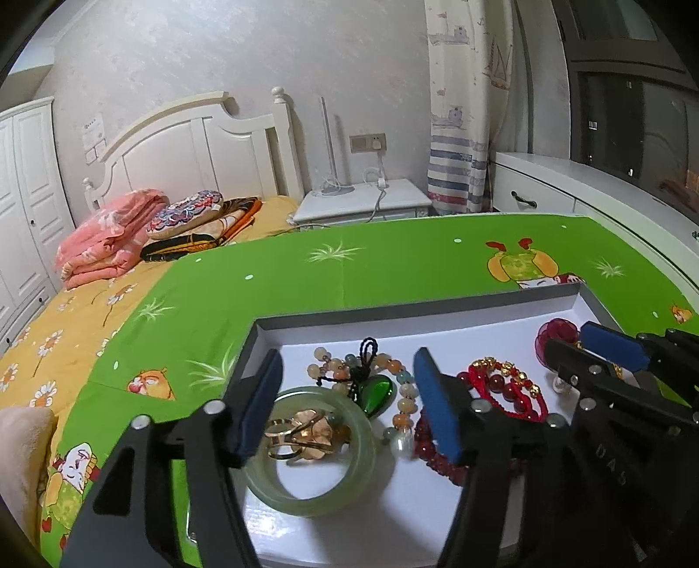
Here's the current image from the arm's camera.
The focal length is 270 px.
Between the green pendant at (376, 393) and the spot at (400, 360), how far is it? Use a full sentence. The distance from the spot at (400, 360) to the green pendant at (376, 393) is 36mm.
Guess how far the white nightstand at (363, 201) is from the lens. Use a full sentence. The white nightstand at (363, 201) sits 1015mm from the camera.
which is nearer, the spot at (174, 274) or the white tray at (415, 310)
Use a full sentence. Comparing the spot at (174, 274) with the white tray at (415, 310), the nearer to the camera is the white tray at (415, 310).
distance the white nightstand at (363, 201) and the white tray at (415, 310)
Use a full sentence. The distance separating the white nightstand at (363, 201) and the white tray at (415, 310) is roughly 891mm.
Check whether the green pendant at (376, 393) lies at a greater depth than the spot at (268, 176). nope
Please compute the straight-line distance between the spot at (563, 337) and the spot at (374, 168). Use a full sentence. The estimated distance from the spot at (374, 168) to the spot at (563, 337) is 1265mm.
In this picture, how far from the camera is the spot at (283, 149)? Use a full sentence. The spot at (283, 149) lies at roughly 1140mm from the camera.
